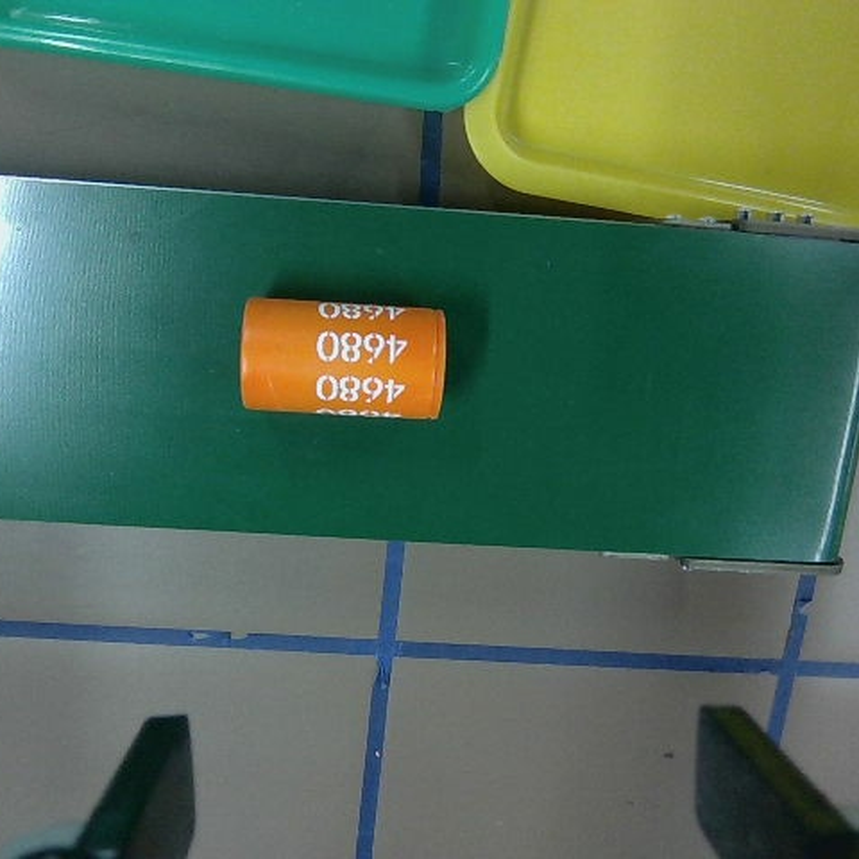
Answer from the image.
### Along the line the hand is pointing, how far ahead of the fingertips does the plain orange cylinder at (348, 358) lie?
About 0.167 m, forward only.

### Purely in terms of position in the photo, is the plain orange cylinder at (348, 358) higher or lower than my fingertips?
The plain orange cylinder at (348, 358) is higher in the photo.

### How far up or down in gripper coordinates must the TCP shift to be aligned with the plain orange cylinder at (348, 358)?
It's 0.067 m up in the gripper's frame.

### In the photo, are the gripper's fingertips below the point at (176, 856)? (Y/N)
N.

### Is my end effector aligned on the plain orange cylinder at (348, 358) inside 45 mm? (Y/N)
N

